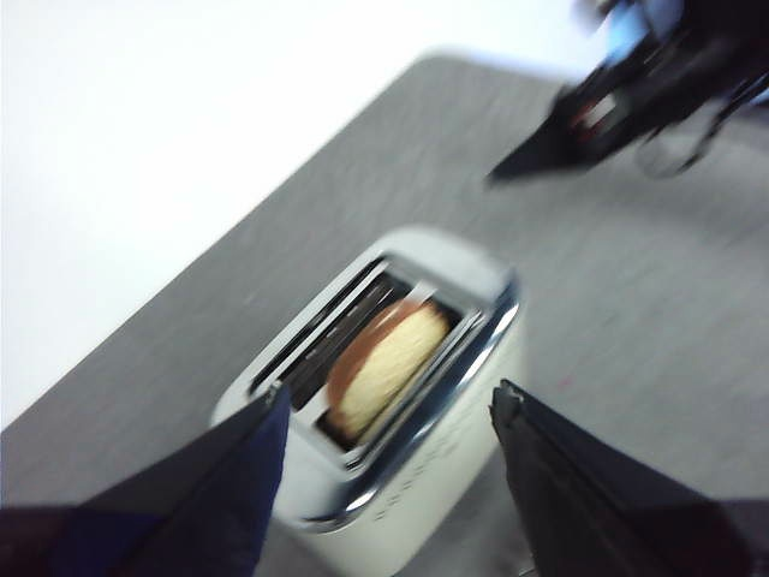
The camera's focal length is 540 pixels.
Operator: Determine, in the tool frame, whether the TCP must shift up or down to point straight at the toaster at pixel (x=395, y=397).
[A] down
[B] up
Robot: A
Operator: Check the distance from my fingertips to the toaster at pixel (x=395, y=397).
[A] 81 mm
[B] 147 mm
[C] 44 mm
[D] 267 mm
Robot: D
